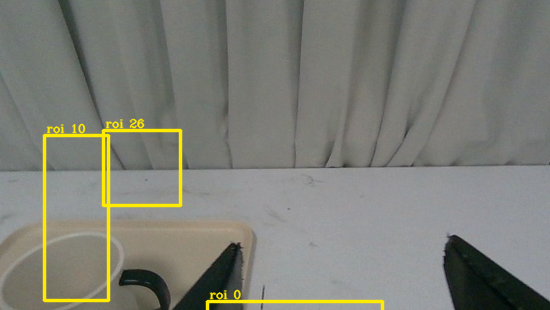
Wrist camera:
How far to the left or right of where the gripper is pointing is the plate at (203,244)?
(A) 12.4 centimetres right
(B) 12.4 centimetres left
(B)
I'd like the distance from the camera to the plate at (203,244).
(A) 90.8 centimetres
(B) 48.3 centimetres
(B)
